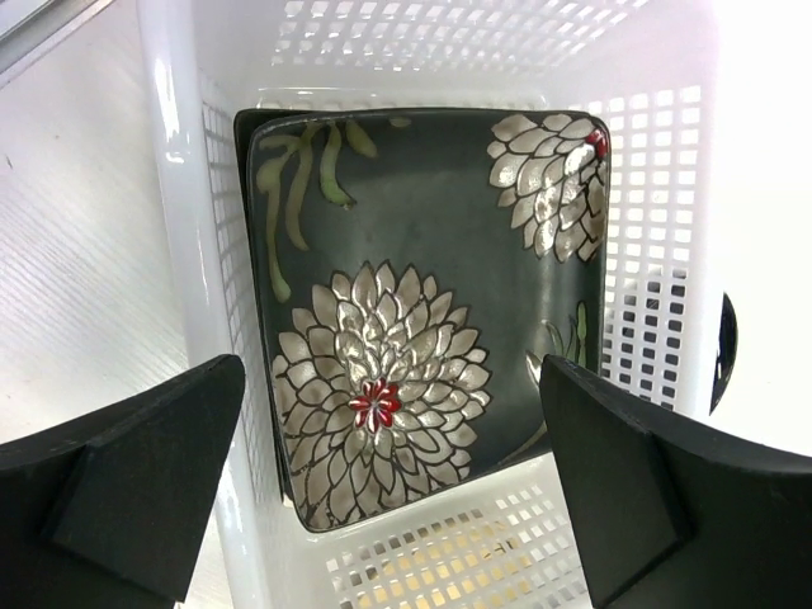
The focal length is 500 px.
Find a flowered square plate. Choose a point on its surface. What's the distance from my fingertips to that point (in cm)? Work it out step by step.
Where the fingertips would meet: at (389, 366), depth ≈ 14.9 cm
Flowered square plate: at (426, 241), depth ≈ 23.6 cm
Ahead = object depth - fingertip depth = 23.6 - 14.9 = 8.7 cm
Right of the fingertips ≈ 1.4 cm
Down from the fingertips ≈ -4.9 cm
Total distance = √(ahead² + right² + down²) = √(8.7² + 1.4² + (-4.9)²) = 10.1 cm
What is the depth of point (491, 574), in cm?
29.9
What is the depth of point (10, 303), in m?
0.219
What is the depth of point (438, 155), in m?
0.224
